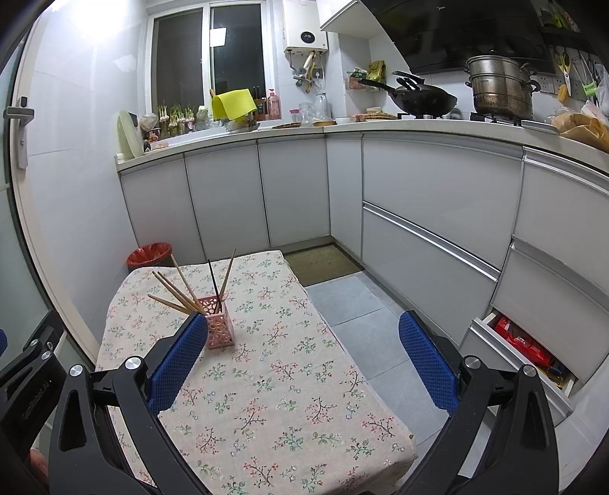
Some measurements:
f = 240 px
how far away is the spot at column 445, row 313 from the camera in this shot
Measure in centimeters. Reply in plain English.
Depth: 69.0cm.
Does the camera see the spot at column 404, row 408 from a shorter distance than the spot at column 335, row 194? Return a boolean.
True
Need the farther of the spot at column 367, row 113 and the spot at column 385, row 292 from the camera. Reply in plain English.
The spot at column 367, row 113 lies farther out.
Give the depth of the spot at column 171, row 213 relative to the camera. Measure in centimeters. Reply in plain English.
113.4cm from the camera.
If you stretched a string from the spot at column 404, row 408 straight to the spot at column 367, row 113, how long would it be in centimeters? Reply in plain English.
Looks like 172.4cm.
